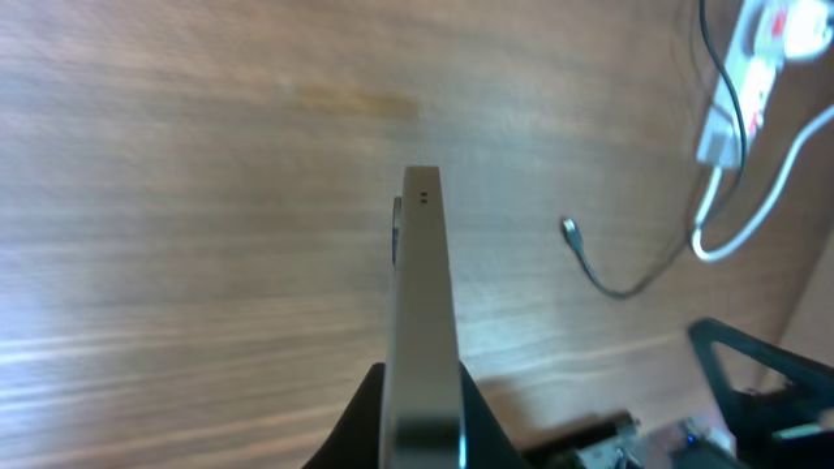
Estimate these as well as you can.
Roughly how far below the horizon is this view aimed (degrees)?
56 deg
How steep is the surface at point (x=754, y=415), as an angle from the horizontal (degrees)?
61 deg
